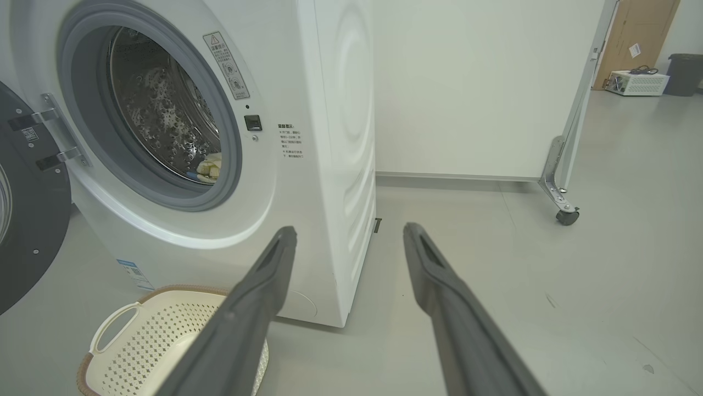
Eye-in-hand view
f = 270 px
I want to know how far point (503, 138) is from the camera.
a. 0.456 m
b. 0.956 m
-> b.
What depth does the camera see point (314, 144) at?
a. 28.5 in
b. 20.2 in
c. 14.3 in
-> c.
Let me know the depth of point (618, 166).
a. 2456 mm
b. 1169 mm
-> b.
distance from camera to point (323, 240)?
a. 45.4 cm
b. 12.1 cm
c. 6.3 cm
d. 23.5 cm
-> a.
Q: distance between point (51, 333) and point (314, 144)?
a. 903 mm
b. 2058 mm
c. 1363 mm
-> a.
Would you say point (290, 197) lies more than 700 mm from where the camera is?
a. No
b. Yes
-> a.
